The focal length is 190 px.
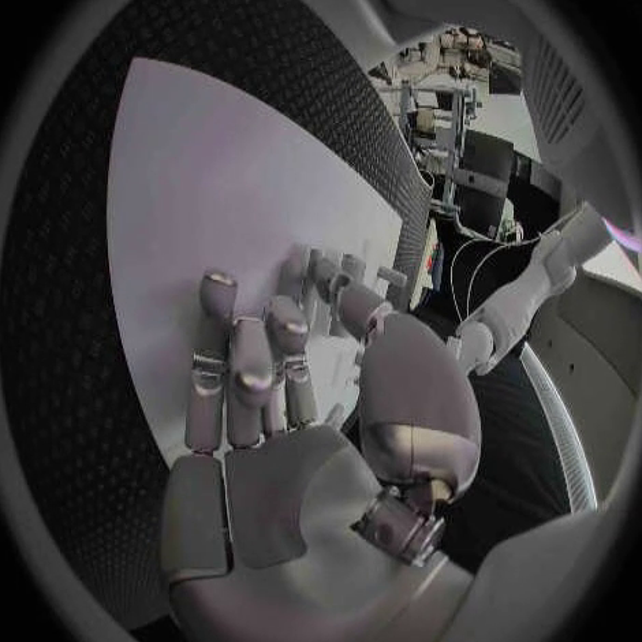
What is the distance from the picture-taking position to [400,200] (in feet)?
0.952

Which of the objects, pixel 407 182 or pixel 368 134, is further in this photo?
pixel 407 182

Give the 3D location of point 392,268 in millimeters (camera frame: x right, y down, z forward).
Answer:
(145, -85, 349)

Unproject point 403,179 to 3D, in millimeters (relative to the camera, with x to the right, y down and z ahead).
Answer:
(151, -205, 276)

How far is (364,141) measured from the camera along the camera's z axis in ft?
0.510

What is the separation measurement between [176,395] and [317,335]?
0.440ft

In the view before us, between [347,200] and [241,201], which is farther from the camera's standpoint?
[347,200]

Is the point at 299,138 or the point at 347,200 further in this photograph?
the point at 347,200

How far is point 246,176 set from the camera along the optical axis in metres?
0.083

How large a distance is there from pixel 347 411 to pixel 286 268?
0.352m

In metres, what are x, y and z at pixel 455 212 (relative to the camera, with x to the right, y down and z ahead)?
(0.809, -0.519, 0.853)

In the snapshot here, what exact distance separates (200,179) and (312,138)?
0.275 ft

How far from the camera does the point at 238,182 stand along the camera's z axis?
81mm

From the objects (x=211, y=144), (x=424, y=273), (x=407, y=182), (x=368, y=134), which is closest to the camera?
(x=211, y=144)

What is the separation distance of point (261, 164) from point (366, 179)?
13.9 centimetres

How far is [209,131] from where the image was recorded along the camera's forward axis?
0.059m

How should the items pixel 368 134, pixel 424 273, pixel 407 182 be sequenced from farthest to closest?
pixel 424 273 > pixel 407 182 > pixel 368 134

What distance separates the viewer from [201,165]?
63 millimetres

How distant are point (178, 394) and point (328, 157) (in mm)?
172

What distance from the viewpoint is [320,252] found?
0.141 m

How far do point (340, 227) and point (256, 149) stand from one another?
0.100 meters

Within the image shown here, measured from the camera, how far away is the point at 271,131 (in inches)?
3.28

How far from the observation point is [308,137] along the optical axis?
0.341 feet
